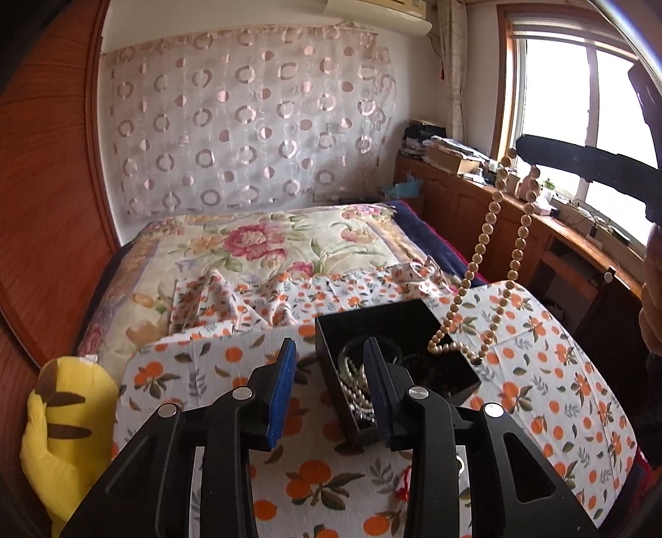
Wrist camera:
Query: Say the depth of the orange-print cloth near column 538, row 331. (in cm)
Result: ~31.5 centimeters
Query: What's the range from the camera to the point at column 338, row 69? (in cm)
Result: ~143.7 centimeters
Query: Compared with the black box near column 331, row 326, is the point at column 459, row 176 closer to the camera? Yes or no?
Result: no
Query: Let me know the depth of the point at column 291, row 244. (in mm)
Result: ~1023 millimeters
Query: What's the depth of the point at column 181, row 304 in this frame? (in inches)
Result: ~27.0 inches
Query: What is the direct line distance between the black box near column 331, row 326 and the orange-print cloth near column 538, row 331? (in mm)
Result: ~351 millimeters
